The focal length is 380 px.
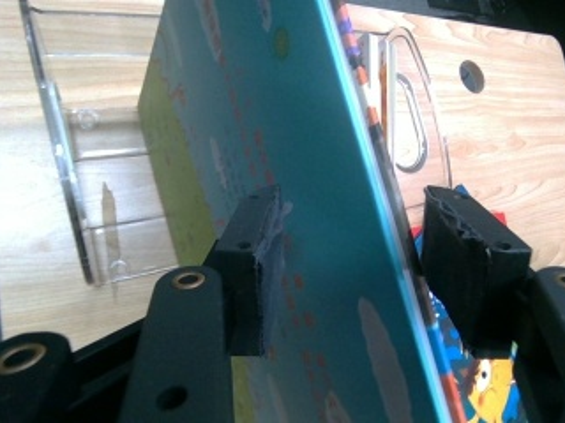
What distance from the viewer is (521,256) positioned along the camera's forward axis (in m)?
0.069

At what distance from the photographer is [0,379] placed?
0.183ft

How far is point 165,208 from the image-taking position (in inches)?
12.96

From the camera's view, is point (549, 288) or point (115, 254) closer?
point (549, 288)

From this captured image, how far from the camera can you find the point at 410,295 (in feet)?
0.303

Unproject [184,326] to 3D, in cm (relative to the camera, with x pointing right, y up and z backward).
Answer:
(-1.5, -1.8, -6.2)

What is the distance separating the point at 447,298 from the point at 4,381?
81mm

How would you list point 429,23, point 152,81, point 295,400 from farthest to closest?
point 429,23 > point 152,81 > point 295,400

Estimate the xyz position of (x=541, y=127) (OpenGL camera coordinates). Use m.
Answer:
(0.405, 0.131, -0.563)

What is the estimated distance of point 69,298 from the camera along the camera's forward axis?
0.983 ft

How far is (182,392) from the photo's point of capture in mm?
52

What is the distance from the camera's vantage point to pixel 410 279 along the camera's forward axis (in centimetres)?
9.0

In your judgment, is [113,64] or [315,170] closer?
[315,170]

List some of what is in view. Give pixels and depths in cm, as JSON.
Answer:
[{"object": "teal cover", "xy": [322, 219], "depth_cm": 11.8}]

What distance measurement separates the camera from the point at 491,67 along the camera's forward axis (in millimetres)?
541

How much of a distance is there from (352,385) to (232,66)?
126mm

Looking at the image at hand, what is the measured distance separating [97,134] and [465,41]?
1.621 feet

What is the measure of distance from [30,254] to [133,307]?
0.268 ft
